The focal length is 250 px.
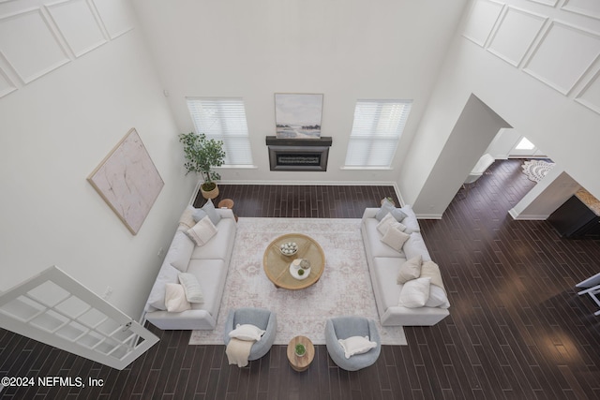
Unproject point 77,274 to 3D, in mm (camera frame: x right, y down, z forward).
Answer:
(-2581, 869, 2904)

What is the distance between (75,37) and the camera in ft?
9.61

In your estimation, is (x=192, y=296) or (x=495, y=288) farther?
(x=495, y=288)

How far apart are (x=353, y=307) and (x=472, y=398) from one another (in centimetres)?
189

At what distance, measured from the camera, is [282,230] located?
17.9ft

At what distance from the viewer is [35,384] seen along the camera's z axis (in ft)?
11.1

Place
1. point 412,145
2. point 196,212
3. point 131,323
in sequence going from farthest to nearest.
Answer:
point 412,145 > point 196,212 > point 131,323

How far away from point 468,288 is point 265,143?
4954 mm

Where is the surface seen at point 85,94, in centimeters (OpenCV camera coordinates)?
(-262, -130, 306)

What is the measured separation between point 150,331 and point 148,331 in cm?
39

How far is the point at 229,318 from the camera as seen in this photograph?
360 cm

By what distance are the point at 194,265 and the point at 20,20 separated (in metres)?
3.56

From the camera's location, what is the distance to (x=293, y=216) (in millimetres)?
5750

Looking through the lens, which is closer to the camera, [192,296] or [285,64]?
[192,296]

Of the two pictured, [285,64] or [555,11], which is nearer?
[555,11]

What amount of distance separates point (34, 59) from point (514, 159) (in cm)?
1022

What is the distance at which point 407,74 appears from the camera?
469 cm

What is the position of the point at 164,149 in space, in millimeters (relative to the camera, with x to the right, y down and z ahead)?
(-2634, -984, 4871)

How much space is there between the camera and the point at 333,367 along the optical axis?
12.1ft

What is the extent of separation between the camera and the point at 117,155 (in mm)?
3533

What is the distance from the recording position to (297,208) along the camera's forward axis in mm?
5949

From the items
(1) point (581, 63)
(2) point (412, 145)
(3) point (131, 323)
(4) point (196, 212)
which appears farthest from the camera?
(2) point (412, 145)

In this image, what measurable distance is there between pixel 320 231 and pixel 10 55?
4.85 metres
